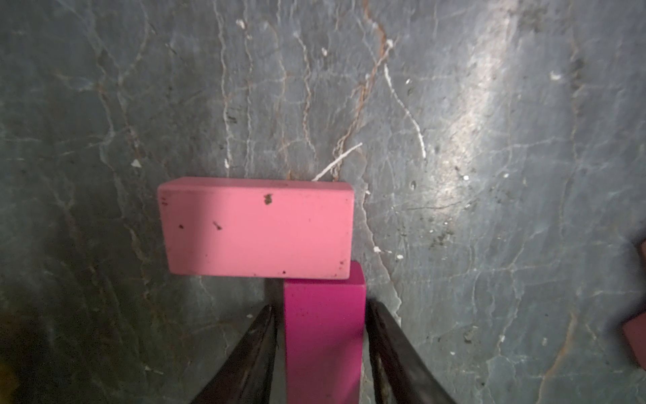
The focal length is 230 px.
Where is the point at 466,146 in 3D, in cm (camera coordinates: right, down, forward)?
(5.2, -1.6, 8.1)

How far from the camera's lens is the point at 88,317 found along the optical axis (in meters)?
0.10

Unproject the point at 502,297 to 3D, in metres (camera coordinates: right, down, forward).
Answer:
(0.076, 0.041, 0.094)

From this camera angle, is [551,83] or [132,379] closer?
[551,83]

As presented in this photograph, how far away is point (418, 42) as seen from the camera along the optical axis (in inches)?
2.88

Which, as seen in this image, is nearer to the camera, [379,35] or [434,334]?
[379,35]

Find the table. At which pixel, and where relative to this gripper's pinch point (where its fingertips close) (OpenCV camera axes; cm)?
(490, 175), offset (6.2, -5.7, -1.2)

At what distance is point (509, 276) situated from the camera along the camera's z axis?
0.302 feet

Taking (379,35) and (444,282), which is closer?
(379,35)

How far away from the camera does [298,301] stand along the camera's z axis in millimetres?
77

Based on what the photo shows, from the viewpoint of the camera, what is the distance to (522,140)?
0.263 feet

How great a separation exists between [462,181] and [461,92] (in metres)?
0.03

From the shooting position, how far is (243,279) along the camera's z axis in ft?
0.30

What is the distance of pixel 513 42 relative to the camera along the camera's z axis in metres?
0.07

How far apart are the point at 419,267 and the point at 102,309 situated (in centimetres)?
13.4

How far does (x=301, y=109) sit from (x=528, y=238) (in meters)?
0.10

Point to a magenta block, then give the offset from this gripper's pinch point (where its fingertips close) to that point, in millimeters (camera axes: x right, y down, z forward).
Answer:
[323, 332], offset (0, -5, -16)

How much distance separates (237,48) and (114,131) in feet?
0.17

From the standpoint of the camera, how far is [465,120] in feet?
0.26

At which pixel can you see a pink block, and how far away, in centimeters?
(258, 227), 7.1 centimeters
